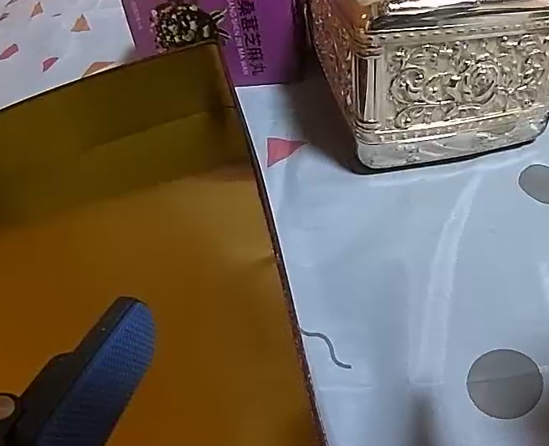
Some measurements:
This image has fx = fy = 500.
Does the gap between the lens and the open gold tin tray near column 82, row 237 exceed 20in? No
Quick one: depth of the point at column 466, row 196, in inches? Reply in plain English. In camera coordinates, the point at column 466, row 196 has a depth of 9.6in.
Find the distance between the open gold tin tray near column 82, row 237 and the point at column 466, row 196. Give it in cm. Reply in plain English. The open gold tin tray near column 82, row 237 and the point at column 466, row 196 are 21.5cm apart.
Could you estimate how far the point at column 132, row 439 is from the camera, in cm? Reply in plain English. The point at column 132, row 439 has a depth from the camera of 19.2cm.
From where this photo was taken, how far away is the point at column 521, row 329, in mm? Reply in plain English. The point at column 521, row 329 sits 188mm from the camera.
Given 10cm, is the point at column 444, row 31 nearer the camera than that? No
